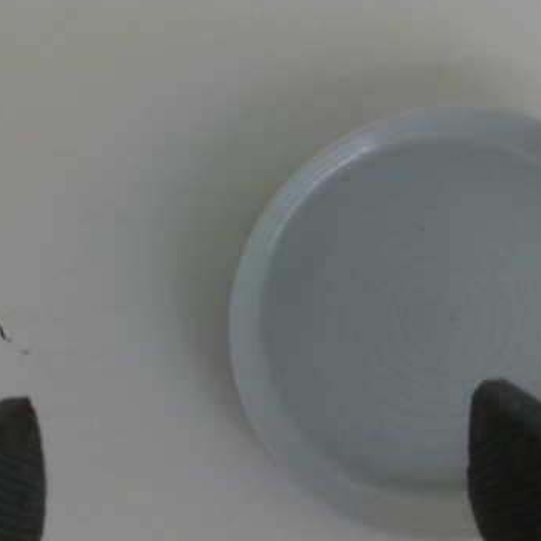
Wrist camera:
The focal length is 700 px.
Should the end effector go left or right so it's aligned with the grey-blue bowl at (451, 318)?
Right.

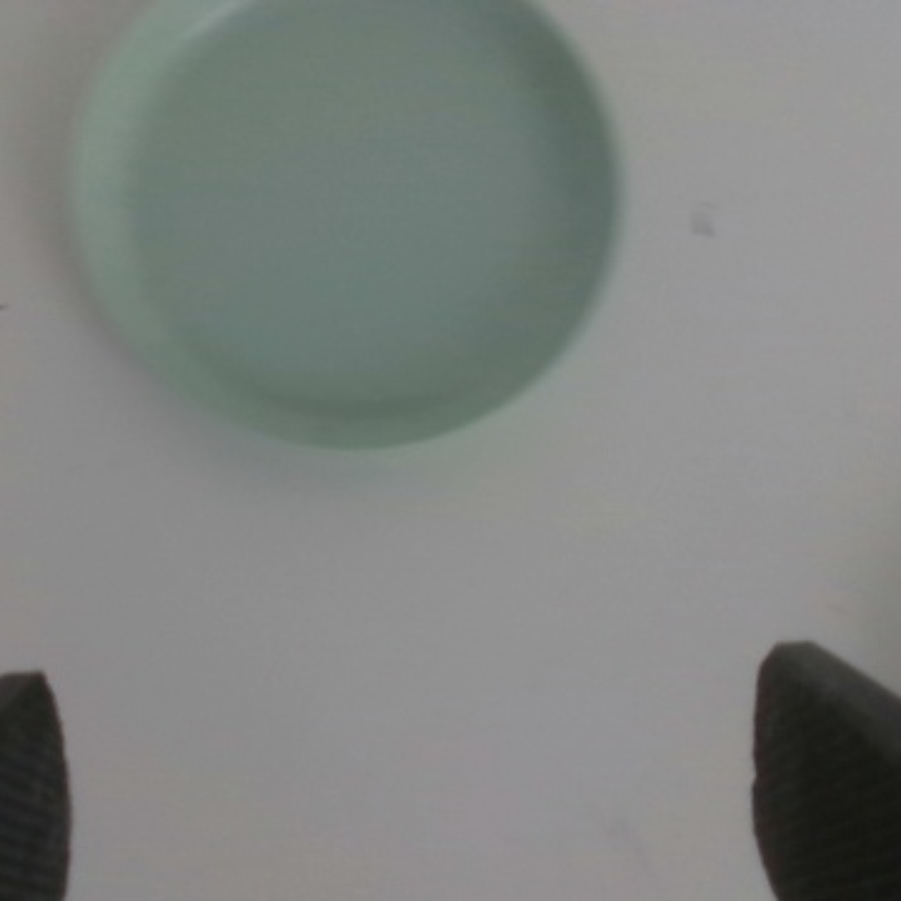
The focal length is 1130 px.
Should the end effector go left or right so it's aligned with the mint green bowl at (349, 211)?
Left.

